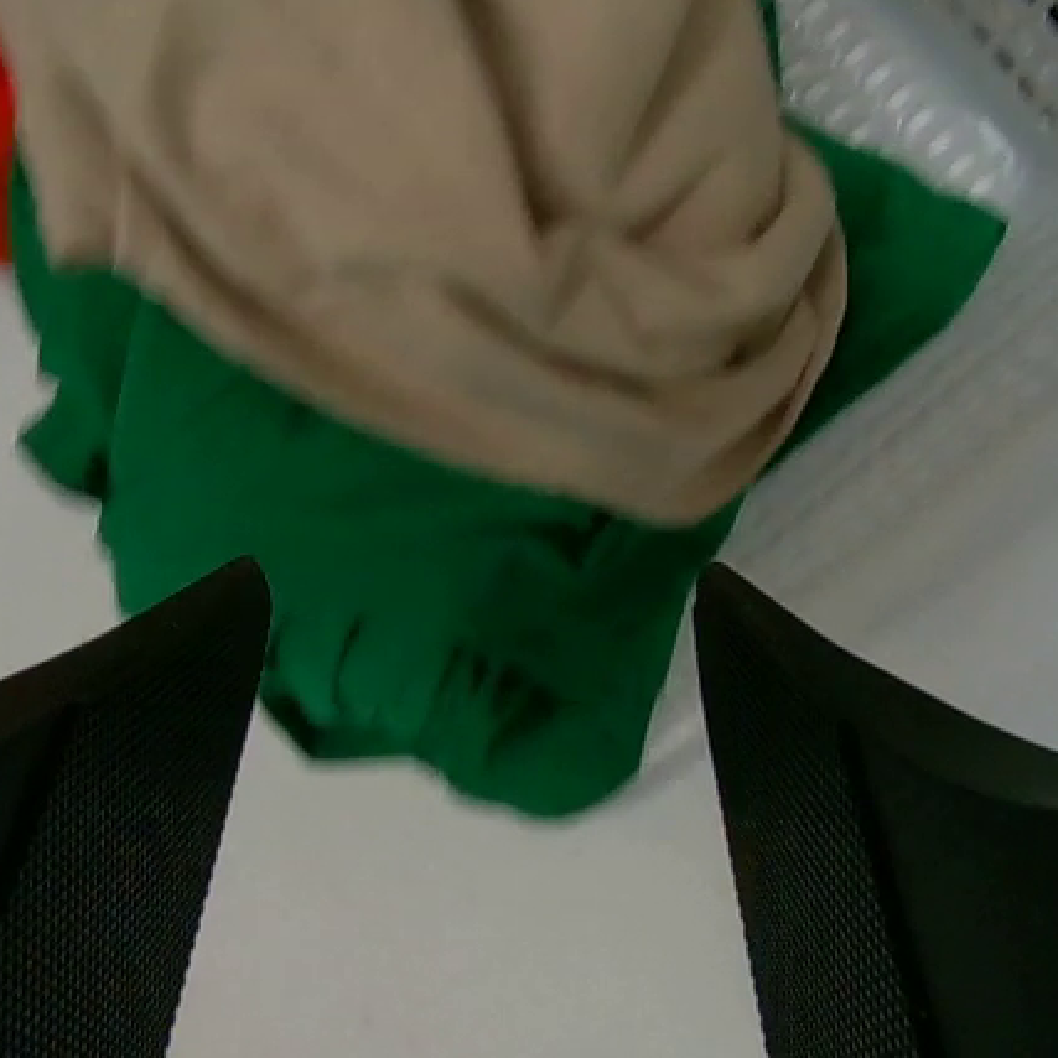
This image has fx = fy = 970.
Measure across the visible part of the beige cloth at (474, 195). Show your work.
Real size ≈ 17.8 cm
Opposite edges: (38, 195), (831, 195)
Size in the image = 831 - 38 = 793 px
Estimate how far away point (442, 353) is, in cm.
20.6
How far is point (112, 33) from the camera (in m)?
0.19
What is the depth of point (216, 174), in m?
0.19
